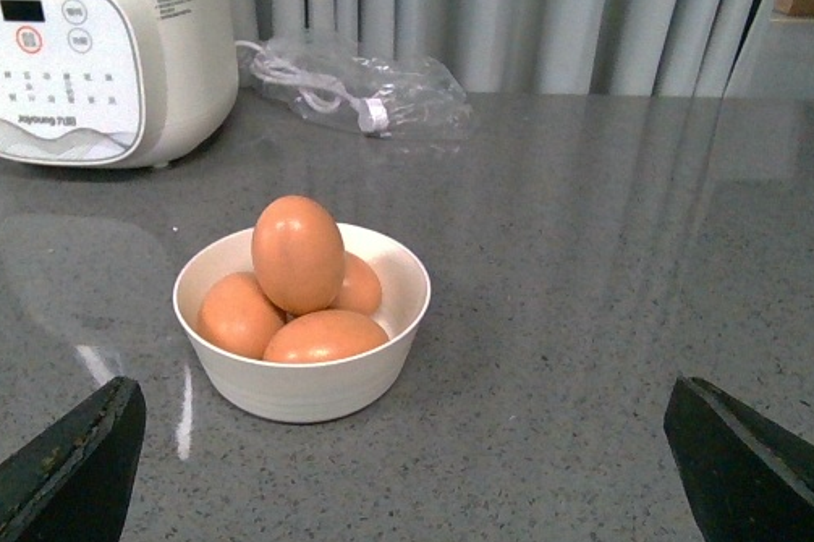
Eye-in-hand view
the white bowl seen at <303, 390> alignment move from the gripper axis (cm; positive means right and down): [-2.4, 11.5]
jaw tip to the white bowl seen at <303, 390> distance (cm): 17.3
